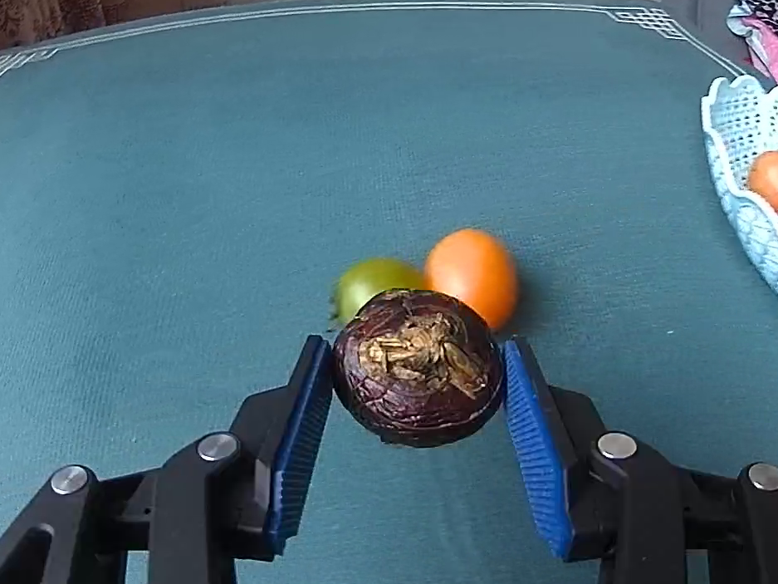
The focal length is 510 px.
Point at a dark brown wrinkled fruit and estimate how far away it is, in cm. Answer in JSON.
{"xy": [416, 379], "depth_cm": 10.8}
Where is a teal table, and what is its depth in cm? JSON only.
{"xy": [85, 194], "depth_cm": 24.4}
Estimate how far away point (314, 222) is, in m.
0.244
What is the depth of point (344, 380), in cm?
11.3
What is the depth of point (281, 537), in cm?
6.7
